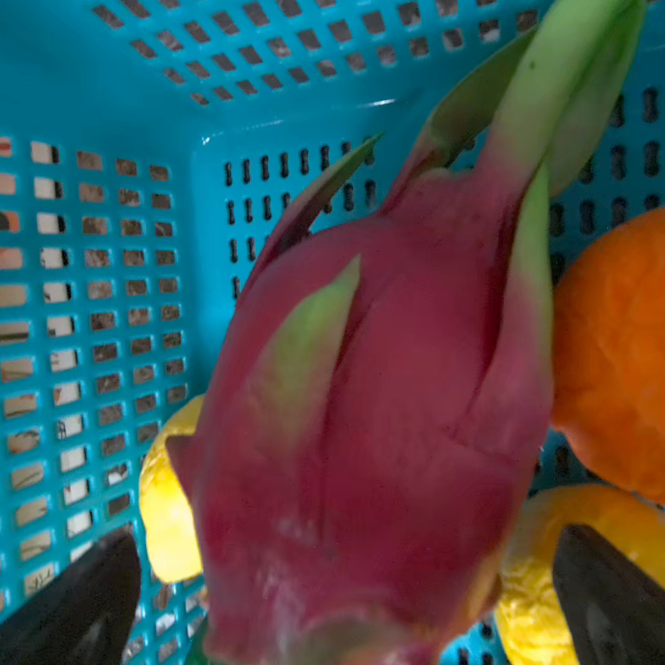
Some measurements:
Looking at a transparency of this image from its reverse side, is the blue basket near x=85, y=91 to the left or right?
Right.

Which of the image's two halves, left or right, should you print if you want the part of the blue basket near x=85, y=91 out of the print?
Right.

